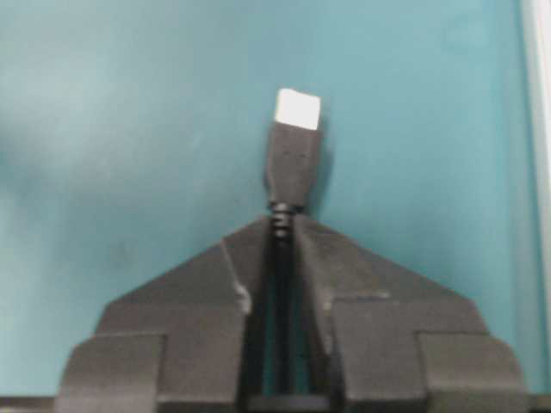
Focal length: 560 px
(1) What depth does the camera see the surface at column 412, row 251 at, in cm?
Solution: 16 centimeters.
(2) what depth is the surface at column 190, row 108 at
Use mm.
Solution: 167 millimeters.
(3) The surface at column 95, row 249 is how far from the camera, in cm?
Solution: 15 centimeters.
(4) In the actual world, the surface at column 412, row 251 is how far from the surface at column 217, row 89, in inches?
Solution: 3 inches.
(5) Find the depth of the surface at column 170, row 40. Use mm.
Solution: 175 millimeters.
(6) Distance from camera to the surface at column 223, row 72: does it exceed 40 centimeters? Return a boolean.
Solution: False
